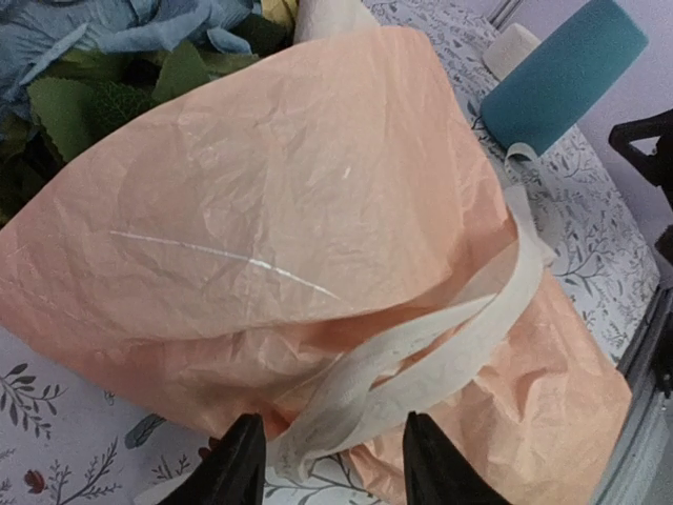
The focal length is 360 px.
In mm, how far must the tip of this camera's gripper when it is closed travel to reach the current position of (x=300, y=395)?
24

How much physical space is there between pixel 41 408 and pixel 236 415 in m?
0.105

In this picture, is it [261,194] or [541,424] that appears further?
[541,424]

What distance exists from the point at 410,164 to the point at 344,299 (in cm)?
6.0

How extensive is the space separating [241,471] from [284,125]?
9.9 cm

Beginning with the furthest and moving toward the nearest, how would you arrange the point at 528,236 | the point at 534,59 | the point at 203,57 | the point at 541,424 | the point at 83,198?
the point at 534,59, the point at 528,236, the point at 541,424, the point at 203,57, the point at 83,198

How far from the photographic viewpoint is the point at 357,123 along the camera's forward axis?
0.122 metres

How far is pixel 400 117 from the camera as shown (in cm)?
13.2

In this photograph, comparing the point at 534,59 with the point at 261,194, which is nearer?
the point at 261,194

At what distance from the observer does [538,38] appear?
0.642 metres

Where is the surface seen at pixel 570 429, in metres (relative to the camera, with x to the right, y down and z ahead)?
(0.122, 0.094, 0.140)

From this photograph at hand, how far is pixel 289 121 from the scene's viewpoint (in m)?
0.111

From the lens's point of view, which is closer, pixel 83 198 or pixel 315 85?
pixel 83 198

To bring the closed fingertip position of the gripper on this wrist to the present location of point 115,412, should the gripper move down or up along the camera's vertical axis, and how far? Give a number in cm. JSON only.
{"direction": "down", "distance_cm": 2.6}

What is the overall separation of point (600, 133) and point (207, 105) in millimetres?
811

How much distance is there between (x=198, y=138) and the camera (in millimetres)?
96

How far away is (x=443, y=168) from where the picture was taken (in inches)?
5.82

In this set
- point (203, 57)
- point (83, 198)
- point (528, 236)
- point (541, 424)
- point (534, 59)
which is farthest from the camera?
point (534, 59)

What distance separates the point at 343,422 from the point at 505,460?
84 millimetres

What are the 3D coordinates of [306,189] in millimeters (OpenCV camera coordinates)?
(-9, -18, 113)

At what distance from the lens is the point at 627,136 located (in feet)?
0.594

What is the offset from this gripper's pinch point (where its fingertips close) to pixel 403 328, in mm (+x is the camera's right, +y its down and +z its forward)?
(22, -25, 19)

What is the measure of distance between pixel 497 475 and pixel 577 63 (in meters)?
0.357

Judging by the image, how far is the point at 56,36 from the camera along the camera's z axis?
0.075 meters

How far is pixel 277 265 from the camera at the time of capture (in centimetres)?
10.4

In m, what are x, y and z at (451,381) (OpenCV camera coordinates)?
(0.044, 0.050, 0.123)

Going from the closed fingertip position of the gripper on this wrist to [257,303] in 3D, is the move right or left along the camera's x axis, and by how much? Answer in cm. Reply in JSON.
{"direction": "left", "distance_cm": 2.3}
